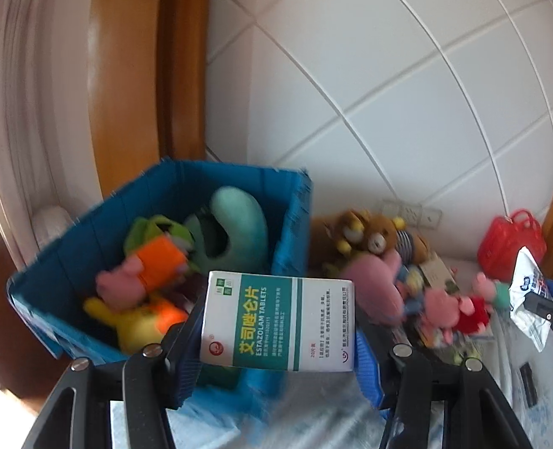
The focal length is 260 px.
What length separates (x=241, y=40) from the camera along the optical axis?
65.3 cm

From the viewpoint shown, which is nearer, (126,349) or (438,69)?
(126,349)

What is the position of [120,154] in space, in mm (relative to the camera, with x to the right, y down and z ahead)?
(-522, -242, 735)

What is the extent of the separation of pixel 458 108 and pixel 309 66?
0.519m

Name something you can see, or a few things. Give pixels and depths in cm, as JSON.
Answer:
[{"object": "blue bin", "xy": [65, 269], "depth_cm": 33.6}]

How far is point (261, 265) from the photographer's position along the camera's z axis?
2.025 feet

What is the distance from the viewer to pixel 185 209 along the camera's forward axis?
2.461 ft

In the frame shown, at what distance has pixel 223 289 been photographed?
0.317ft

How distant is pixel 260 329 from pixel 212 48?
2.841 ft

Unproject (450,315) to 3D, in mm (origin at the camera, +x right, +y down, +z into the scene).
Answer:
(416, 214, 489)

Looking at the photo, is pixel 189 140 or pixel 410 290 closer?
pixel 410 290

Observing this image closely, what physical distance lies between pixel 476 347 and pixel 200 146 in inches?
40.79

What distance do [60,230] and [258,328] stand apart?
50.34 inches

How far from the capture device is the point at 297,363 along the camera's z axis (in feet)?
0.268

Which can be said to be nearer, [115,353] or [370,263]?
[115,353]

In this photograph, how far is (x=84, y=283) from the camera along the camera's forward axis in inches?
15.01

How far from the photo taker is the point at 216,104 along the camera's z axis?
77.3 cm

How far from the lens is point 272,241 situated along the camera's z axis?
0.738 m
